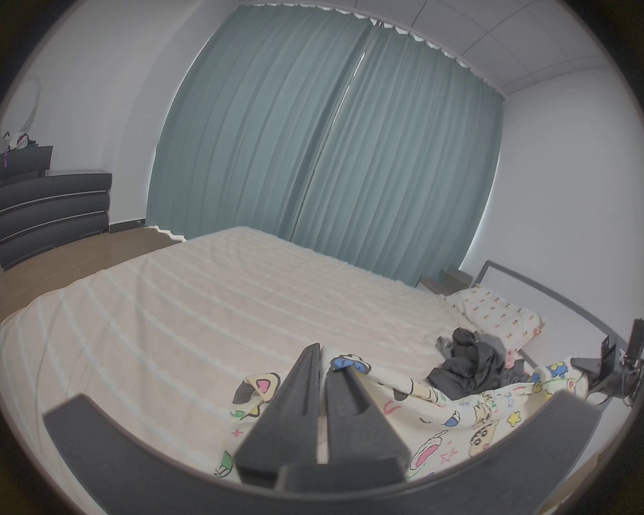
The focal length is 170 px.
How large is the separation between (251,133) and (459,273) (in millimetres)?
2254

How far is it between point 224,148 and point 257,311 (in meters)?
1.481

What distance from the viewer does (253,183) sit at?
1300 mm

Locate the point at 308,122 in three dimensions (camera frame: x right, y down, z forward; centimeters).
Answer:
(-9.6, -106.0, 115.3)

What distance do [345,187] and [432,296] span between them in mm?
1060

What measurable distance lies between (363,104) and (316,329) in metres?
1.615

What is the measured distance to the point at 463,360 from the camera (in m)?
0.373

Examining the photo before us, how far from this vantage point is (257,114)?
1132 mm

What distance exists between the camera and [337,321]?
0.514 m

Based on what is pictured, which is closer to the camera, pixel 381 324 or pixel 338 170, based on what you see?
pixel 381 324

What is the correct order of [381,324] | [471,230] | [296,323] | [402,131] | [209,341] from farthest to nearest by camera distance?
[471,230] > [402,131] > [381,324] > [296,323] > [209,341]

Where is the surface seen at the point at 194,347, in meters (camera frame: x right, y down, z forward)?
(-0.236, 0.170, 0.256)

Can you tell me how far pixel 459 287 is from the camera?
1286mm

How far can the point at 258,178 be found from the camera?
4.229 feet

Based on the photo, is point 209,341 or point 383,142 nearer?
point 209,341

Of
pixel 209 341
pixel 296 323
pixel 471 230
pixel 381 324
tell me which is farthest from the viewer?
pixel 471 230

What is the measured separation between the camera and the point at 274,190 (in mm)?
1312

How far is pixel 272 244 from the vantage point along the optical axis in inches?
39.59

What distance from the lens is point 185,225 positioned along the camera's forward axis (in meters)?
1.428

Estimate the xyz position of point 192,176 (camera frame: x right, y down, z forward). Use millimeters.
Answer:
(-1185, -738, 1286)

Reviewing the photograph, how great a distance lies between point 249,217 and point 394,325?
1.311 m

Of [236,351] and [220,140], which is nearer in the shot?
[236,351]

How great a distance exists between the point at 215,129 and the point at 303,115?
777 millimetres
